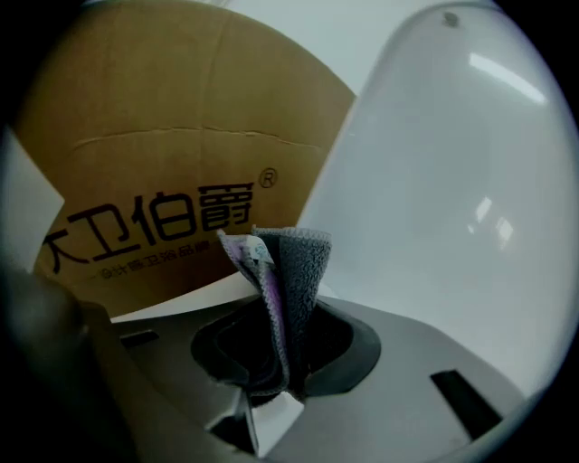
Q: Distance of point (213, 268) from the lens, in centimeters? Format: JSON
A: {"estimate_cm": 24.6}
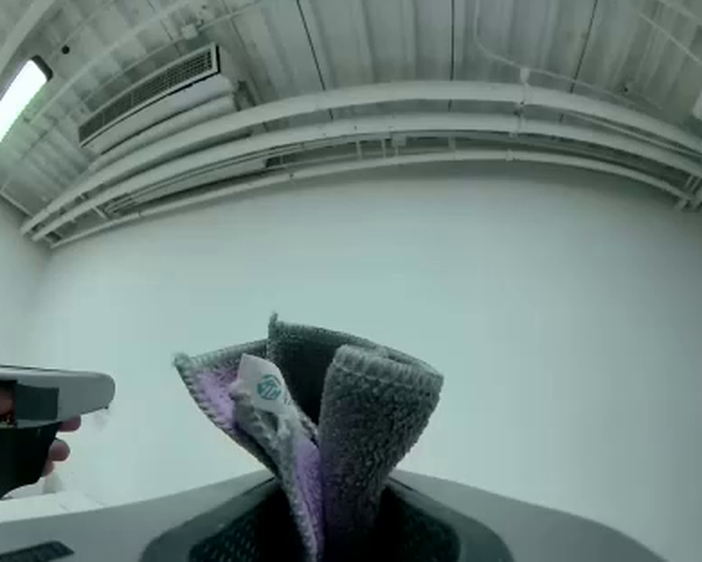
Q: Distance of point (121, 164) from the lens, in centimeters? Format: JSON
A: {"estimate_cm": 146.0}
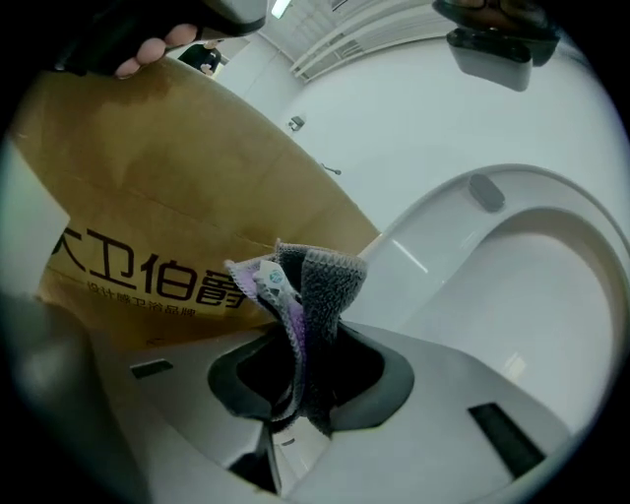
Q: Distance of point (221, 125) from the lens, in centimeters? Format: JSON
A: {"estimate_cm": 9.4}
